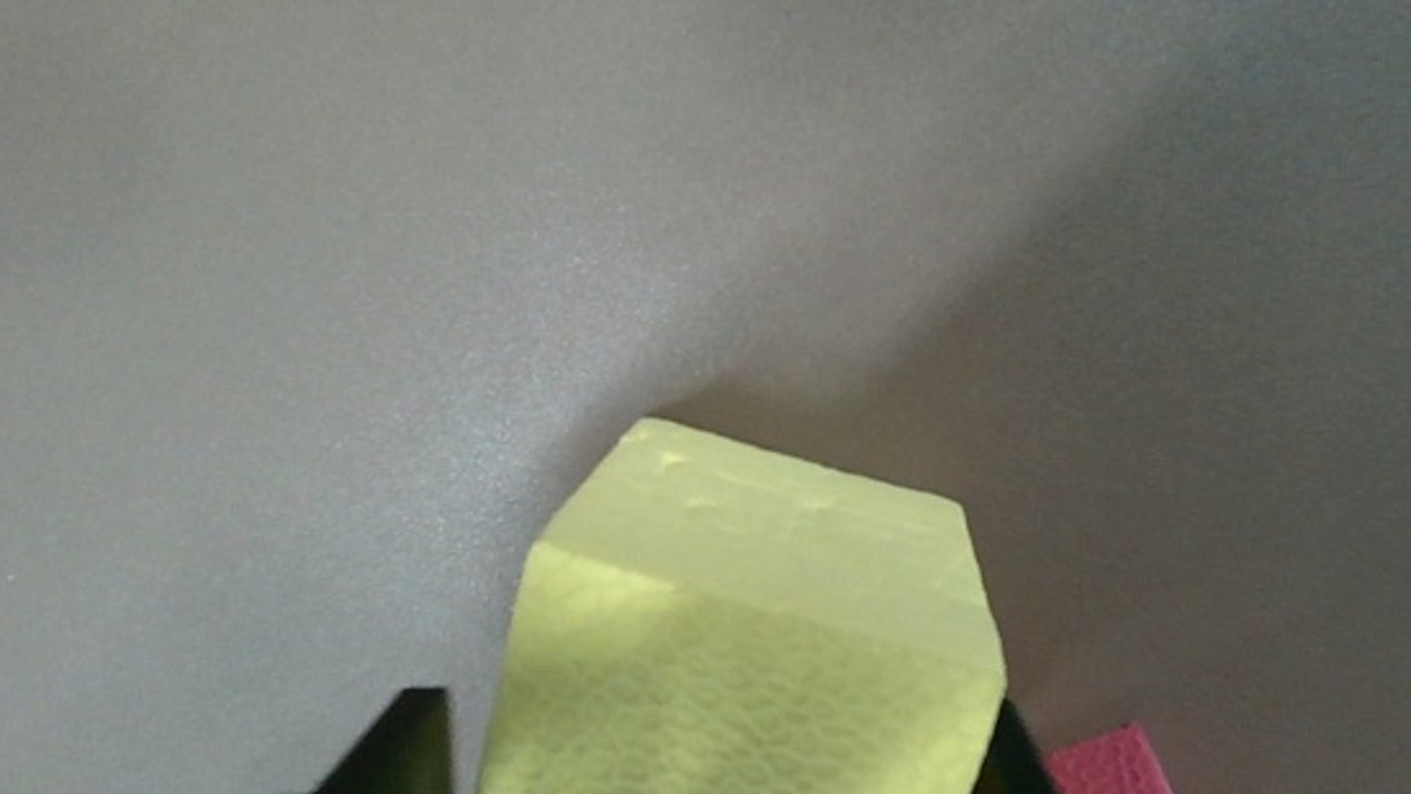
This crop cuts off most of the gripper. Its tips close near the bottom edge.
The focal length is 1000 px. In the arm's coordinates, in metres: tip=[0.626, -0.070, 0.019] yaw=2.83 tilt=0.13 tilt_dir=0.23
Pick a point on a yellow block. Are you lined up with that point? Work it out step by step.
Yellow block: at (733, 743)
Where the gripper would land: (706, 757)
Gap right in the image ≈ 0.011 m
Gap up in the image ≈ 0.025 m
Image right, in the arm's axes = (cos(yaw), sin(yaw)) = (cos(2.83), sin(2.83)) = (-0.952, 0.307)
Image up, in the arm's axes = (-sin(yaw), cos(yaw)) = (-0.307, -0.952)
Move = gap right × image right + gap up × image up = 0.011 × (-0.952, 0.307) + 0.025 × (-0.307, -0.952) = (-0.018, -0.020) m
Goal = tip + move = (0.626, -0.070) + (-0.018, -0.020) = (0.608, -0.090) m
Length of the move = √((-0.018)² + (-0.020)²) = 0.027 m
Lined up (within 0.02 m)? 0.027 ≥ 0.02, so no
